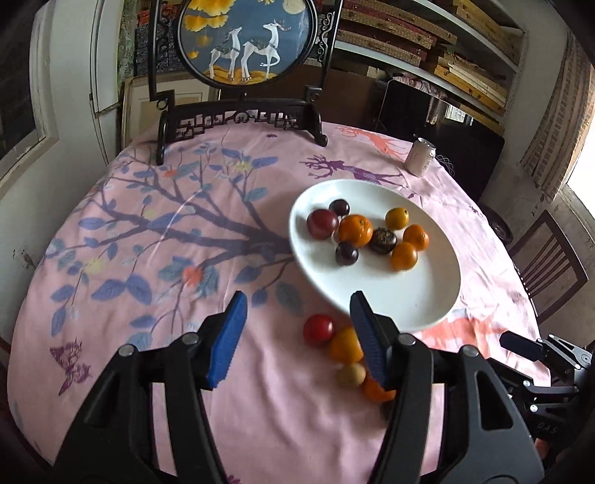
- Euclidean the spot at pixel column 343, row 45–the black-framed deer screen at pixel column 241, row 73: 86.5 cm
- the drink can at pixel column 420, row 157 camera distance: 48.1 cm
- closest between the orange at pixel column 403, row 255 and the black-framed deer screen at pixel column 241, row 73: The orange
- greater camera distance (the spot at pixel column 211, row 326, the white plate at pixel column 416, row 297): The white plate at pixel column 416, row 297
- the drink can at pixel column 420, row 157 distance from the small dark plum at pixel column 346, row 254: 39.3 cm
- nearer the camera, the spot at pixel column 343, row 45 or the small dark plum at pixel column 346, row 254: The small dark plum at pixel column 346, row 254
